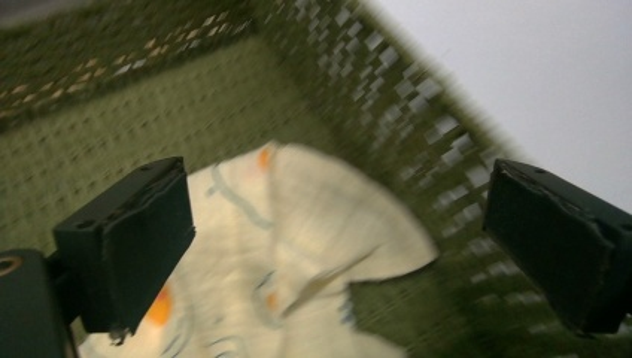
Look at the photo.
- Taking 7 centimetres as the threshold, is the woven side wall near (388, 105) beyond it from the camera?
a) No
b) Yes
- b
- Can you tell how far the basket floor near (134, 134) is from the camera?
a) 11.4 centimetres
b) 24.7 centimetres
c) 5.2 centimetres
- b
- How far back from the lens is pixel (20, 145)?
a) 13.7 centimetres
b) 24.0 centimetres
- b
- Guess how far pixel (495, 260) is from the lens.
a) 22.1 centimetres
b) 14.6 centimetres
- b
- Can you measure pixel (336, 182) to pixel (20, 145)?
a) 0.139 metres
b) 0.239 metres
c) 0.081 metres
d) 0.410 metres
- b
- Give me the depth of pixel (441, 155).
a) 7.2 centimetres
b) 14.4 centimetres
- b
